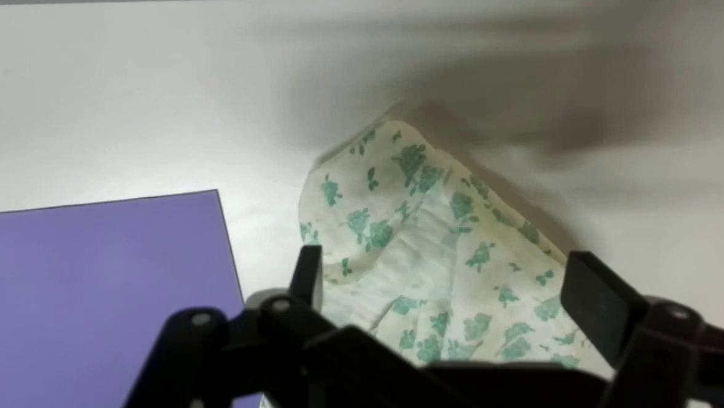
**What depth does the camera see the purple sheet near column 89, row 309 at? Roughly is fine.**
24 cm.

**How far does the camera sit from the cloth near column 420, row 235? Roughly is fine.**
21 cm.

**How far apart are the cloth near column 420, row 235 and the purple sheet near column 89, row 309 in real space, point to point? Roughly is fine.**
18 cm.

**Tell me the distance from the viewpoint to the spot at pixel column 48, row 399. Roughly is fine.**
26 cm.

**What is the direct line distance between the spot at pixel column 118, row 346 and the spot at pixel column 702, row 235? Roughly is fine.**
33 cm.

